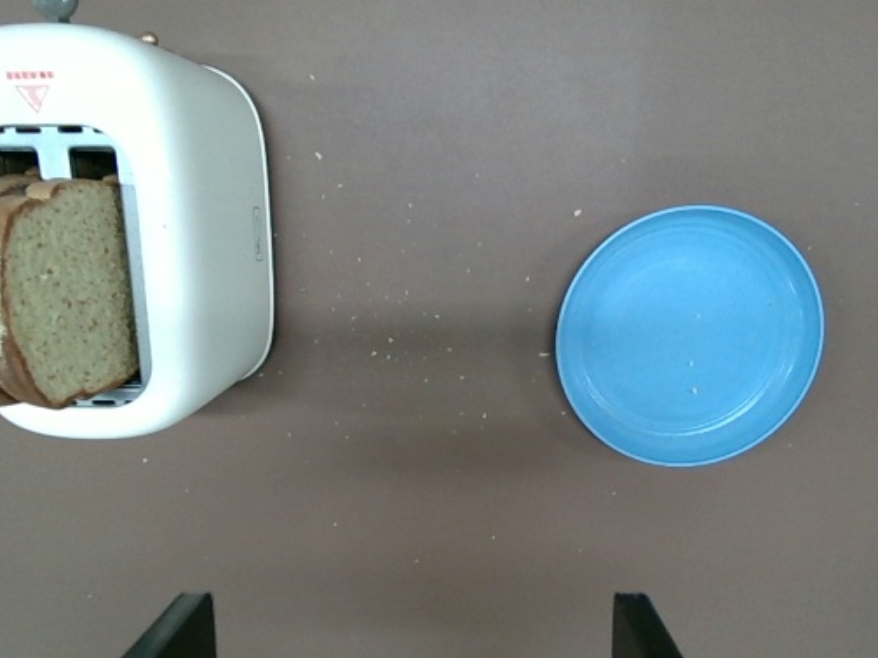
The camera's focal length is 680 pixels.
<question>to point at the blue plate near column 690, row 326 how must the gripper move in left right and up down
Options: 18.7cm to the left, then 5.1cm down | 18.7cm to the right, then 5.1cm up | 18.7cm to the left, then 5.1cm up | 18.7cm to the right, then 5.1cm down</question>
<answer>18.7cm to the right, then 5.1cm up</answer>
<question>Before approaching the toaster, how far must I move horizontally and vertically to be lined up?
Options: 18.9cm to the right, then 17.4cm down | 18.9cm to the right, then 17.4cm up | 18.9cm to the left, then 17.4cm up | 18.9cm to the left, then 17.4cm down</question>
<answer>18.9cm to the left, then 17.4cm up</answer>
<question>In the direction the fingers point, how far is the toaster ahead of the jaws?
Options: 18.9cm | 10.0cm</question>
<answer>18.9cm</answer>
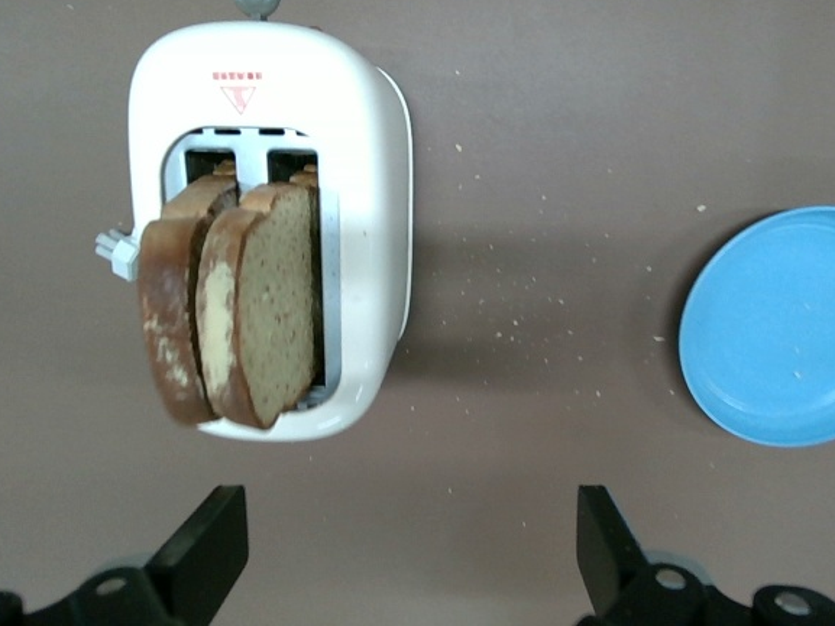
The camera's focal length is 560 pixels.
<question>In the direction the fingers point, how far is the blue plate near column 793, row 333 ahead of the jaws?
Options: 29.3cm | 15.3cm</question>
<answer>29.3cm</answer>
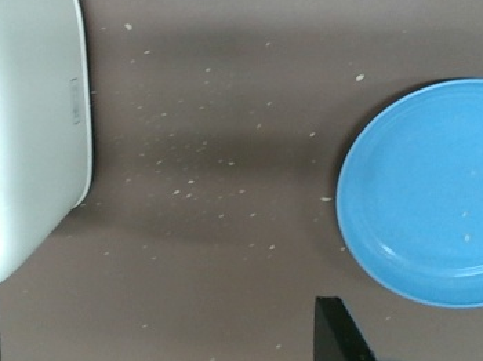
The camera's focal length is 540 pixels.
<question>In the direction the fingers point, how far is the blue plate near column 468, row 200 ahead of the jaws?
Options: 259.0cm | 122.7cm | 58.1cm | 27.5cm</question>
<answer>27.5cm</answer>
